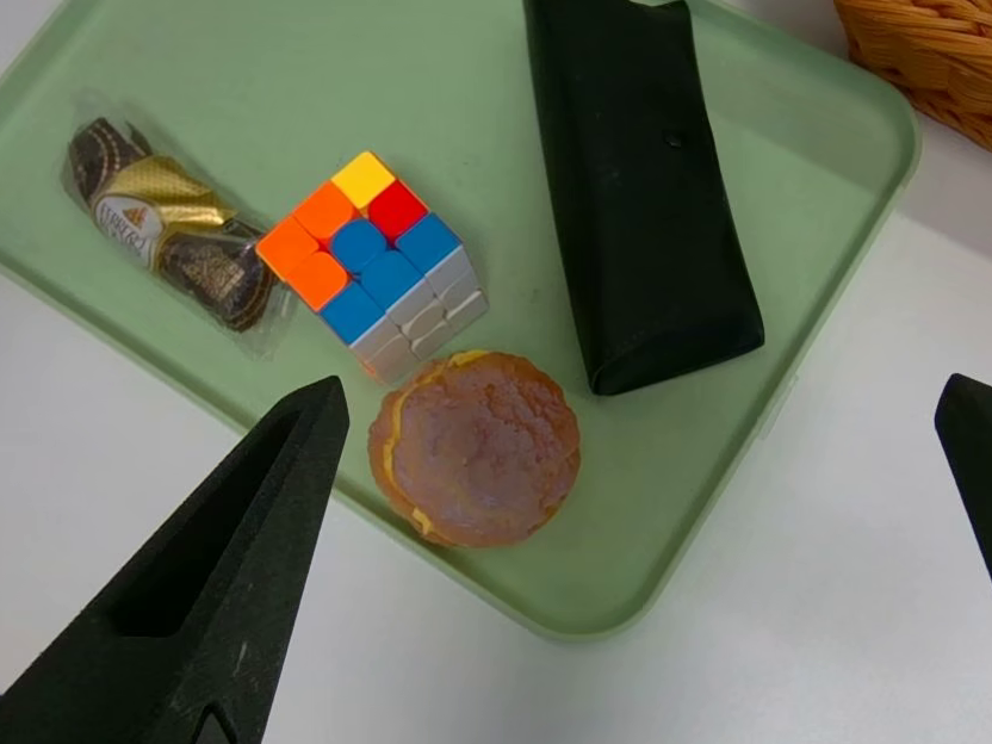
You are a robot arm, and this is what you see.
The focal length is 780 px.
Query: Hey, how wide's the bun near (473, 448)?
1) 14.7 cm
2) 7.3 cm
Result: 2
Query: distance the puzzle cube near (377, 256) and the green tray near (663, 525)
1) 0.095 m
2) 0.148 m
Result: 2
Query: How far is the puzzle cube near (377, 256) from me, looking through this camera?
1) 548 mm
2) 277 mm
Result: 2
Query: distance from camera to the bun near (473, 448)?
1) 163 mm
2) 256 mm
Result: 2
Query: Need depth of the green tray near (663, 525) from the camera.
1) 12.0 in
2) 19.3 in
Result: 1
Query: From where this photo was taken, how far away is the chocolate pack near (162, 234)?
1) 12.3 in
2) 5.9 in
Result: 1
